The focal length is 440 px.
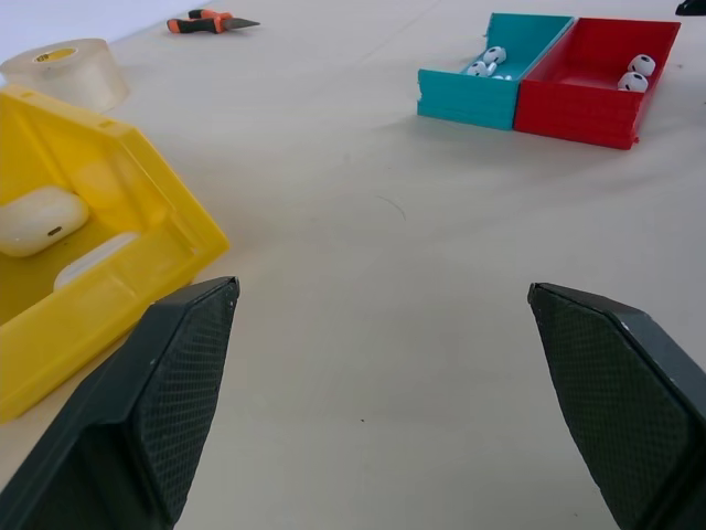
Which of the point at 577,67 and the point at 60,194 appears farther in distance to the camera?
the point at 577,67

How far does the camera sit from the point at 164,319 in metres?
0.072

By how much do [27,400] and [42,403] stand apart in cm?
2.1

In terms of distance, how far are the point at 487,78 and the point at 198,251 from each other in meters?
0.231

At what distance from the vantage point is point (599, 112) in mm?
274

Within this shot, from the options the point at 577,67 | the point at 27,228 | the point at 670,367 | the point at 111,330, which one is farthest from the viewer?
the point at 577,67

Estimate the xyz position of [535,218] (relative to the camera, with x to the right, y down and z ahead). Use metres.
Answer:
(0.099, -0.026, 0.233)

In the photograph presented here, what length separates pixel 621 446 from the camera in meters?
0.068

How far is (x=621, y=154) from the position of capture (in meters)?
0.269

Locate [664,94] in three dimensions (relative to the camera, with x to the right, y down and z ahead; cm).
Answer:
(23.2, -12.8, 31.7)

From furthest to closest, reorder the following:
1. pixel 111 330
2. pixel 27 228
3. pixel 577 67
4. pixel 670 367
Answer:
1. pixel 577 67
2. pixel 27 228
3. pixel 111 330
4. pixel 670 367

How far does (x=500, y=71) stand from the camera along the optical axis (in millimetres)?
391

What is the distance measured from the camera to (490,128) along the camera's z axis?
12.71 inches

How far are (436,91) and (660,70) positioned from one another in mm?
174

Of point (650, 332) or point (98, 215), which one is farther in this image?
point (98, 215)

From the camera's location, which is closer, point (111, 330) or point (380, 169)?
point (111, 330)

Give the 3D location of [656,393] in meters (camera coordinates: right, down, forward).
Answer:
(0.044, 0.018, 0.061)

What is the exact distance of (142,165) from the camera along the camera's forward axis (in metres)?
0.207

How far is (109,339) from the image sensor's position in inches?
7.25

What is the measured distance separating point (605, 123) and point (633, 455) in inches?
10.67

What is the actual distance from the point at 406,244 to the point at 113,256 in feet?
0.462

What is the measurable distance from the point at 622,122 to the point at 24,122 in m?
0.374

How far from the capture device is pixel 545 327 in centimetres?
9.4
